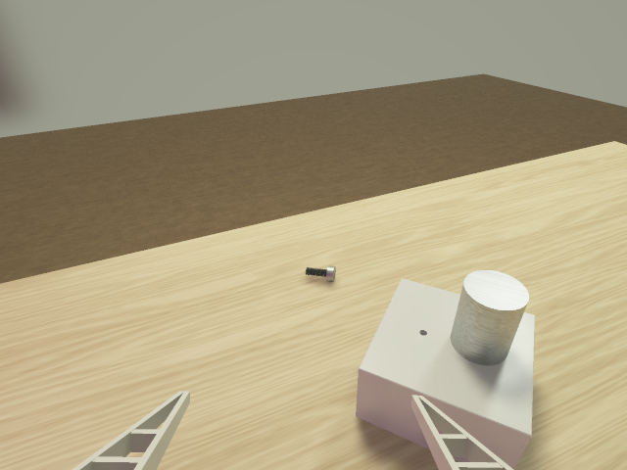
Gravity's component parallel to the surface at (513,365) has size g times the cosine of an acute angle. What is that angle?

90°.

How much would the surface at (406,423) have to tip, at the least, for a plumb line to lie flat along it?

0°.

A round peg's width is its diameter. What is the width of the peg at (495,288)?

1.3 inches.

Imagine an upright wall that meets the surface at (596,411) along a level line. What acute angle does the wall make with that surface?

90°.

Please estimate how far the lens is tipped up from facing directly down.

57°.

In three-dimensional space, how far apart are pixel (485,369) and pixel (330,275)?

6.4 inches.

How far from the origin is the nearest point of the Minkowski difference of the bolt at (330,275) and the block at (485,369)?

2.8 inches.

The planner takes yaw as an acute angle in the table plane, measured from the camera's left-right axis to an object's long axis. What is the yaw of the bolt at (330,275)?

13°.

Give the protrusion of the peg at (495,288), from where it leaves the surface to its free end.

1.8 inches.

